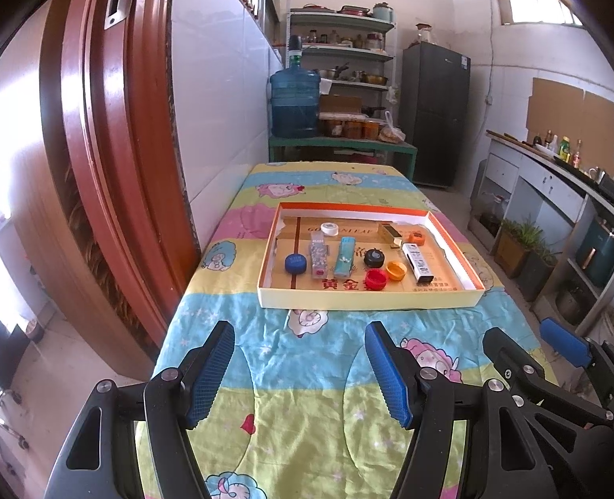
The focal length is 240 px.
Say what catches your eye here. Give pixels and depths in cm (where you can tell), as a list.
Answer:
- clear box [319, 254]
- water jug [294, 103]
- shallow orange-rimmed cardboard tray [267, 291]: 26.3 cm
- cartoon-print quilt [306, 405]: 18.6 cm
- orange cap [396, 270]: 33.5 cm
- gold box [390, 233]: 38.4 cm

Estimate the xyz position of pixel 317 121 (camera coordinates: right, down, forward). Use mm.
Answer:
(59, -690, 1188)

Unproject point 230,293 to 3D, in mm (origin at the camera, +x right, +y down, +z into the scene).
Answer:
(-98, 55, 299)

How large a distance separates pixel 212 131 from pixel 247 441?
48.7cm

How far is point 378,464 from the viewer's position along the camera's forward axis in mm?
137

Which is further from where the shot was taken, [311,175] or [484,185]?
[484,185]

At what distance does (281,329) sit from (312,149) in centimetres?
186.3

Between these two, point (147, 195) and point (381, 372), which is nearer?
point (381, 372)

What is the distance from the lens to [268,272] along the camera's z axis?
31.9 cm

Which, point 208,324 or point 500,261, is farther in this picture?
point 500,261

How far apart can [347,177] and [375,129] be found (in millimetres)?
746

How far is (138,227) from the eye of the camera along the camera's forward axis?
26.4 centimetres

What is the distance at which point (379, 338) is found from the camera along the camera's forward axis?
0.329 feet

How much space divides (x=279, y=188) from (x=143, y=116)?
0.407 metres

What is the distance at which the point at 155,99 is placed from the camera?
213 mm

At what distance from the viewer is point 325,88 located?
1326 mm

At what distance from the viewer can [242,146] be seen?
2.139ft

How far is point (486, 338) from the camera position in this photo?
0.373 ft
